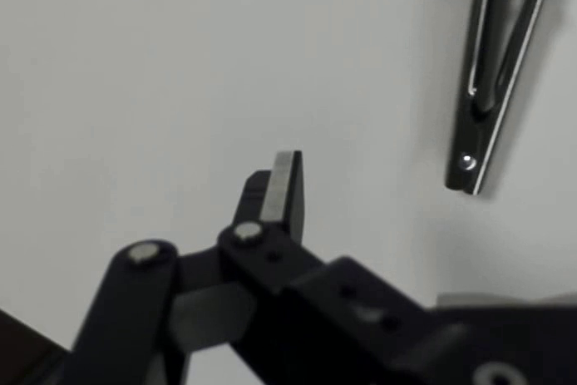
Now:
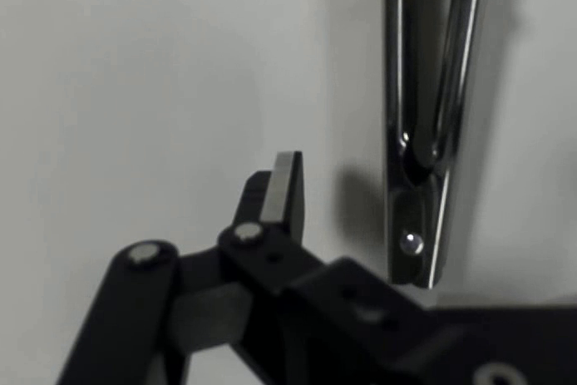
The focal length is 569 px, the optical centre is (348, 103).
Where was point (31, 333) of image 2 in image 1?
[114, 128]
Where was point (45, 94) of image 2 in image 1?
out of view
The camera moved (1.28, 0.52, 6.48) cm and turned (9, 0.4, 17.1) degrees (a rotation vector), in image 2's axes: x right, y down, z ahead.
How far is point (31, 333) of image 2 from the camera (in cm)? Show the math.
Same point in image 1: (114, 128)
Lens distortion: small
With the camera's turn undone = (114, 128) rotated by (-9, -0.4, -17.1) degrees = (134, 289)
Parallax in x = 134 − 31 = 103 px
Pixels from centre = 134 − 348 = -214 px
Depth = (focal length × move right − pixels from centre × move ahead) / parallax = (569 × 1.28 − (-214) × 6.48) / 103 = (728.32 − (-1386.72)) / 103 = 2115.04 / 103 = 20.5 cm
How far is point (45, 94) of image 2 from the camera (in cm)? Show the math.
Same point in image 1: out of view, so can't triangulate
Depth by eye ≈ 18.7 cm
